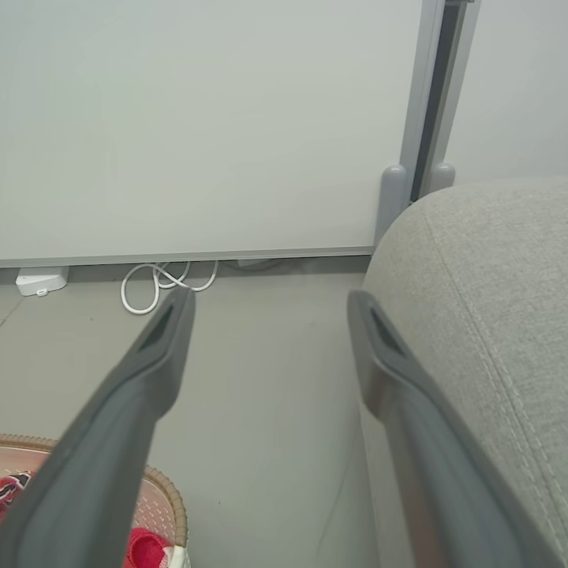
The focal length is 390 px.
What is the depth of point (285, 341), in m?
0.665
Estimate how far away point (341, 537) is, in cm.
43.4
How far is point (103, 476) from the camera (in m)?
0.060
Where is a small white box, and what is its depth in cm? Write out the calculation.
Location: (40, 281)
Endpoints: (16, 282), (66, 281)
Apparent span = √((66 - 16)² + (282 - 281)²) = 50 px
Real span ≈ 9.9 cm
Depth = focal length × real span / apparent span = 390 × 9.9 / 50 = 77.2 cm
